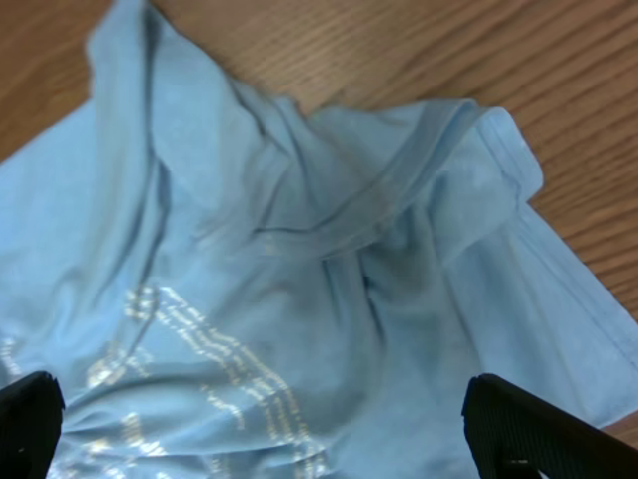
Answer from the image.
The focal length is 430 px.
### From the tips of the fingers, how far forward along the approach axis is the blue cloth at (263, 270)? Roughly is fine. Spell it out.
fifteen centimetres

